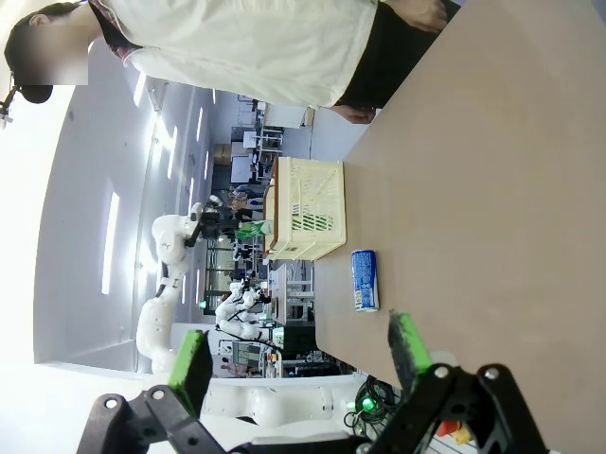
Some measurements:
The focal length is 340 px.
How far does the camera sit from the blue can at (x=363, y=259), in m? Around 0.740 m
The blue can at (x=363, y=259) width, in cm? Around 5.1 cm
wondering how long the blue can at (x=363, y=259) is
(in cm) Around 13.3 cm
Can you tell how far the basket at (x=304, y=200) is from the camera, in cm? Around 95.1 cm
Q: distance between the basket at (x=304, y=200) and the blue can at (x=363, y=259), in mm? Around 289 mm
